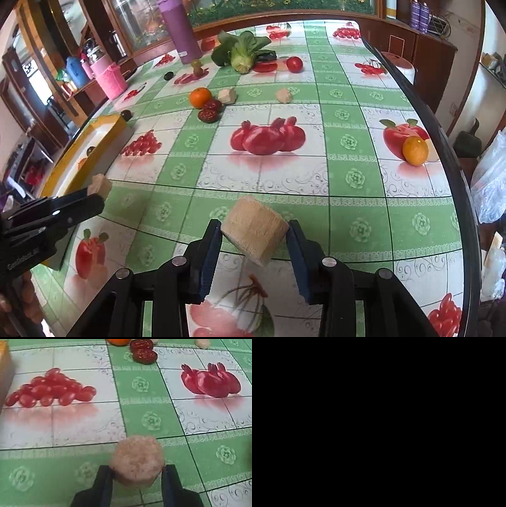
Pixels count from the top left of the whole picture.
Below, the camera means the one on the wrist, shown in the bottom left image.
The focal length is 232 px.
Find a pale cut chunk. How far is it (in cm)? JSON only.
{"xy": [137, 460], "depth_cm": 12.0}
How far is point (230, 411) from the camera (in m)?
0.258
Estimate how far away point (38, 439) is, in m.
0.195
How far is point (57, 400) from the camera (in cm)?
22.4
